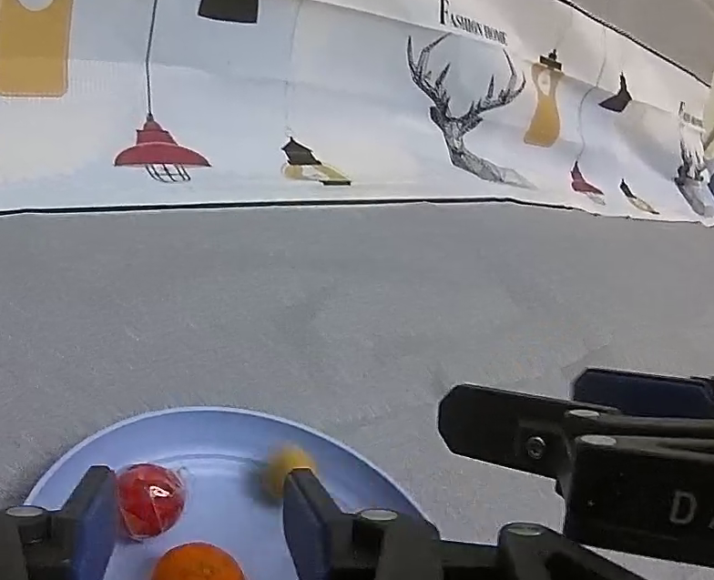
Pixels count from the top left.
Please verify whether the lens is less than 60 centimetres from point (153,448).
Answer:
Yes
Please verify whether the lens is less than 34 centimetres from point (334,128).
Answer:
No
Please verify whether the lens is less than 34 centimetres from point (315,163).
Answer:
No
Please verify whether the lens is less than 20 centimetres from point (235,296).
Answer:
No
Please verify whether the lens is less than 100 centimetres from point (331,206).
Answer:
Yes
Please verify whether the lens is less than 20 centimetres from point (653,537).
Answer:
Yes
